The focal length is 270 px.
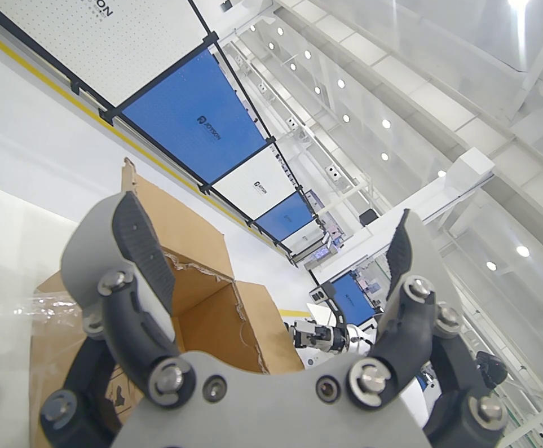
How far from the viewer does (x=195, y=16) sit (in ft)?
6.318

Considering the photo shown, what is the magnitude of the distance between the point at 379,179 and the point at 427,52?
4.415 meters

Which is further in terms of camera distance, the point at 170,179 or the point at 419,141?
the point at 419,141

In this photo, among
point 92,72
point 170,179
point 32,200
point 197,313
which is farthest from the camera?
point 170,179

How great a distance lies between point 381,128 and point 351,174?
198.9 centimetres

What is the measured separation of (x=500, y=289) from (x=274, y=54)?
12.464 meters

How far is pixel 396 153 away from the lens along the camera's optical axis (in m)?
9.756

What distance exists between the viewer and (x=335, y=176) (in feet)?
33.309

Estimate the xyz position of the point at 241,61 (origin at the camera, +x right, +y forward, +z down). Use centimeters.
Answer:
(-125.8, 1044.7, -669.8)

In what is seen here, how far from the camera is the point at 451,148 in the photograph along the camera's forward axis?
321.76 inches

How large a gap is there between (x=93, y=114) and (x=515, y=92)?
31.798ft

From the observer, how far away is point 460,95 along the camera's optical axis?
24.973 feet

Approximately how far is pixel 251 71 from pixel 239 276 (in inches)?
392.69

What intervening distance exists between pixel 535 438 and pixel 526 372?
6.267 ft

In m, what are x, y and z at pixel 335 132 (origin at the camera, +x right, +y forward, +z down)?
(2.641, 10.731, -3.754)

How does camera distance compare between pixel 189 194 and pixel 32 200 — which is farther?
pixel 189 194

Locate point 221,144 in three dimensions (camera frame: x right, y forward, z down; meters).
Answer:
(-0.589, 3.112, -0.937)

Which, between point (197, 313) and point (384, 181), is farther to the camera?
point (384, 181)

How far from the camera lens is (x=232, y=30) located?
31.520 feet

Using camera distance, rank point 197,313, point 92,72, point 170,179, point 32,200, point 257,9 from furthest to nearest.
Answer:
point 257,9 → point 170,179 → point 92,72 → point 32,200 → point 197,313

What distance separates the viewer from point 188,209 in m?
0.555

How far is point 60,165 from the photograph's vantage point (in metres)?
1.430

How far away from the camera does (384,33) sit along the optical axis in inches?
327.80
